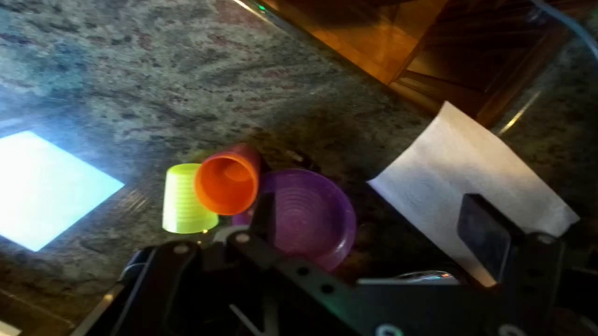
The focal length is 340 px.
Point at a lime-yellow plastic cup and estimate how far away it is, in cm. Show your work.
Location: (188, 218)
Endpoints: (190, 163), (190, 233)
Size in pixels = 233 − 163 = 70 px
True size ≈ 9.8 cm
Distance from the camera = focal length × true size ÷ size in pixels = 340 × 9.8 ÷ 70 = 47.6 cm
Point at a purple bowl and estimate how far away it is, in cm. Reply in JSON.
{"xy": [316, 220], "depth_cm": 52.9}
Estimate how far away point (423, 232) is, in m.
0.54
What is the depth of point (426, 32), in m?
0.46
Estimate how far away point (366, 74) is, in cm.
46.7
